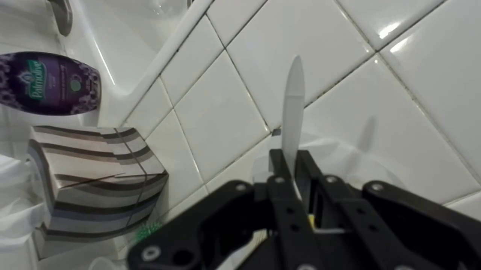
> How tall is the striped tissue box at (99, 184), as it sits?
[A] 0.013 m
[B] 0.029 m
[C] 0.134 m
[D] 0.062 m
C
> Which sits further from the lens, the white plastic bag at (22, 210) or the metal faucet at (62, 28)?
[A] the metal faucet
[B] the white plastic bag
A
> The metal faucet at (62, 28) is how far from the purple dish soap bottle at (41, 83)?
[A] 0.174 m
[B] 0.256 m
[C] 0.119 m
B
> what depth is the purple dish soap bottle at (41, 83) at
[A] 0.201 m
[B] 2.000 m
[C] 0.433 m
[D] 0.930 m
C
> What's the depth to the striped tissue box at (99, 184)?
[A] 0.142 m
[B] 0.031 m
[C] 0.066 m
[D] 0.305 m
D
